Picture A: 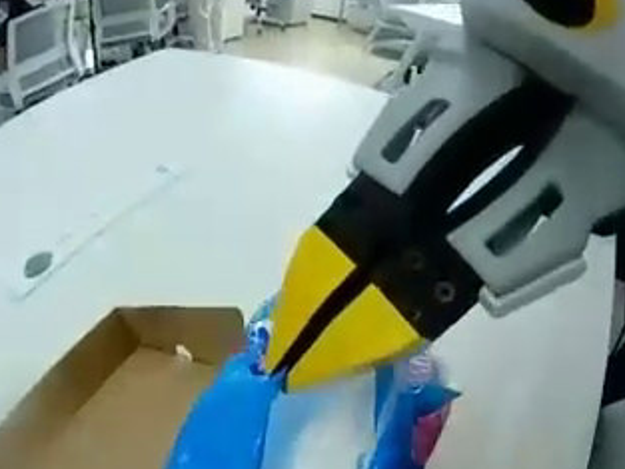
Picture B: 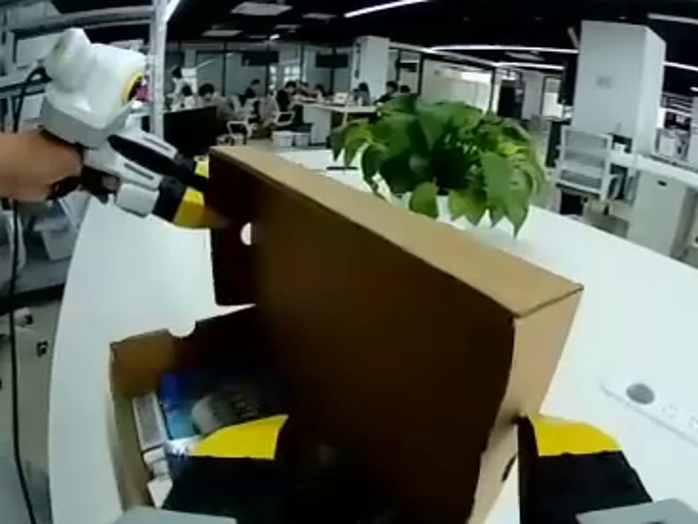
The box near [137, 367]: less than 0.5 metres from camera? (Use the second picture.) Yes.
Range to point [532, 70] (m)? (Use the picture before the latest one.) Point [532, 70] lies at roughly 0.11 metres from the camera.
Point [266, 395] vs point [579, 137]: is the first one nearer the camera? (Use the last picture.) Yes.
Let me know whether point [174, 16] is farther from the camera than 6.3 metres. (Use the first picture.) No.
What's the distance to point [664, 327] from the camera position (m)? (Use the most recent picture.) Looking through the camera, point [664, 327] is about 0.49 metres away.
